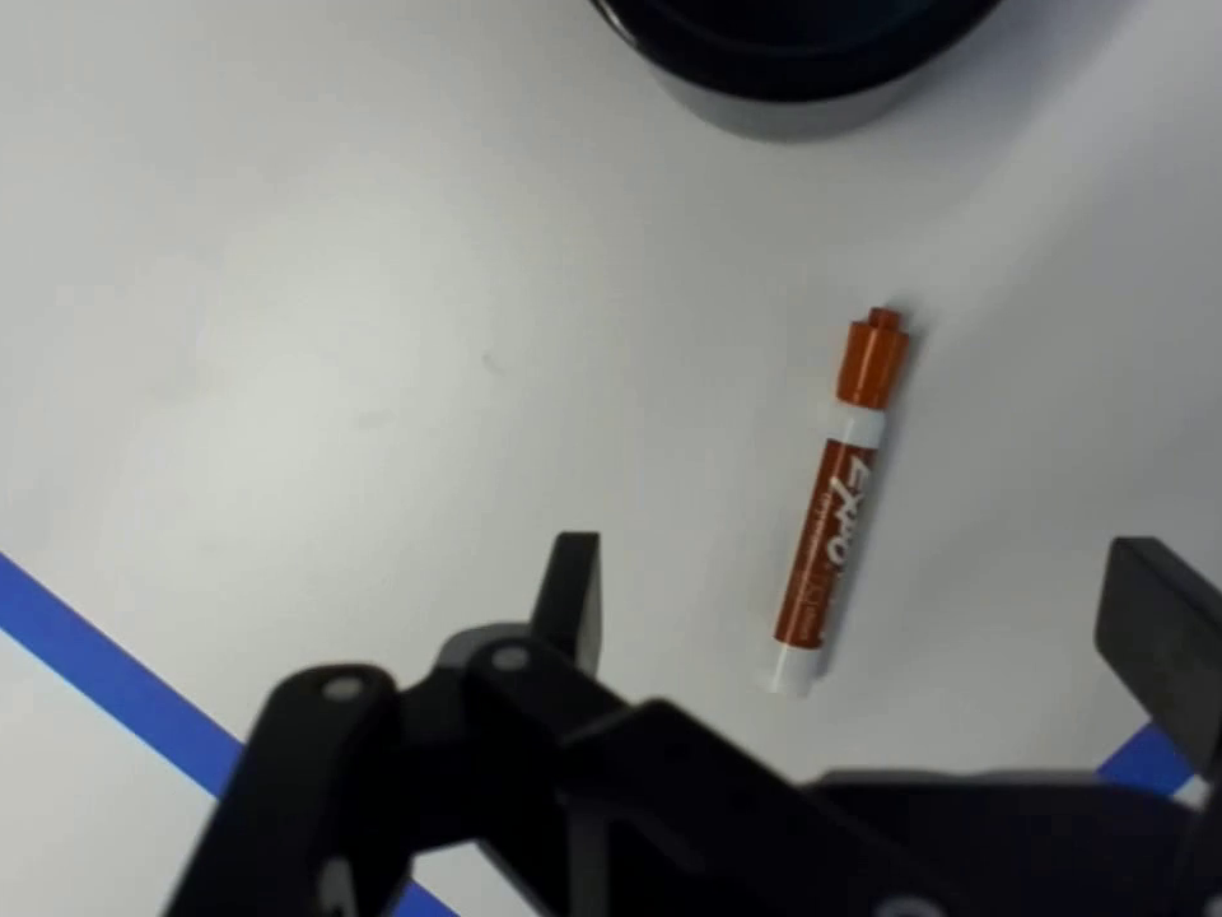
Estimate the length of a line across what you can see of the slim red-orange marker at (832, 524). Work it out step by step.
Actual size ≈ 12.1 cm
Edge pixels: (791, 690), (886, 309)
Size in pixels = √((886 − 791)² + (690 − 309)²) = 393 px
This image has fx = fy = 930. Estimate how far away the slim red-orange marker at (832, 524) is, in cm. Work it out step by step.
Depth = focal length × actual size ÷ size in pixels = 930 × 12.1 ÷ 393 = 28.6 cm
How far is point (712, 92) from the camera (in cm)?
18.5
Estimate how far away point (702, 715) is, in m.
0.30
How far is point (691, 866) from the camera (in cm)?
8.0
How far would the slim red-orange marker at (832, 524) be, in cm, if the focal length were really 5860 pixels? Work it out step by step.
Depth = focal length × actual size ÷ size in pixels = 5860 × 12.1 ÷ 393 = 180.4 cm
